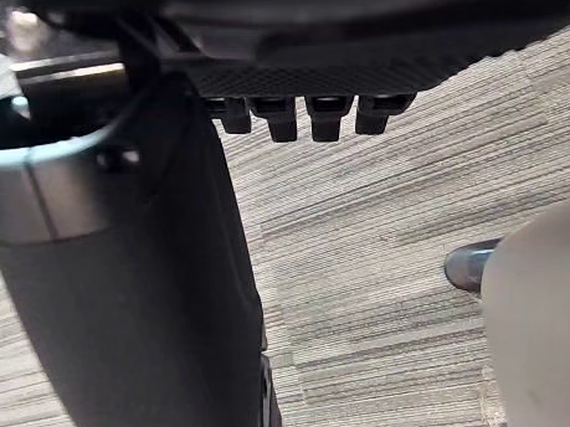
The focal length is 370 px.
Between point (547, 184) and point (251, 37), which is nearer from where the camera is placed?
point (251, 37)

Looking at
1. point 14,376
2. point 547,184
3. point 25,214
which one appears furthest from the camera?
point 14,376

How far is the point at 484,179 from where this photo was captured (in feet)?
1.756

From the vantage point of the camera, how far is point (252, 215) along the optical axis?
2.238 feet

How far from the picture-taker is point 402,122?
580mm

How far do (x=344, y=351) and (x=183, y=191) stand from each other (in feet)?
1.986

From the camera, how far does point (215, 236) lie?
64 millimetres

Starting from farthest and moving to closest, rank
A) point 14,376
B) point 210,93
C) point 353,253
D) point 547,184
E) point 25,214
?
point 14,376
point 353,253
point 547,184
point 210,93
point 25,214

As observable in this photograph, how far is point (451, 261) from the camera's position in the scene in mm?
530

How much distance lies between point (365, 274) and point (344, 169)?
0.174 m

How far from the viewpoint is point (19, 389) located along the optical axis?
87.8cm

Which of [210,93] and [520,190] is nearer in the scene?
[210,93]

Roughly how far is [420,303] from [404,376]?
0.111 metres

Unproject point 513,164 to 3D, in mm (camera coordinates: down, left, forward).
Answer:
(-69, -322, 521)

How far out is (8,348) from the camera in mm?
902

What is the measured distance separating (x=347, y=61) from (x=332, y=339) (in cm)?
60.4

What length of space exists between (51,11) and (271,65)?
31 mm

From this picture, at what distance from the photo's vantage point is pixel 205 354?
0.062 metres

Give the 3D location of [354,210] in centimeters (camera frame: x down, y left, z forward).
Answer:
(-0.6, -11.5, 60.9)

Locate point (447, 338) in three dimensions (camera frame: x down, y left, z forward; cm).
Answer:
(17.9, -23.6, 55.3)

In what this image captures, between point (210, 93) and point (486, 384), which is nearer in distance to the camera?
point (210, 93)

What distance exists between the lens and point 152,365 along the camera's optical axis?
0.183 ft

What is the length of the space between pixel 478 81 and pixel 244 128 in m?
0.540
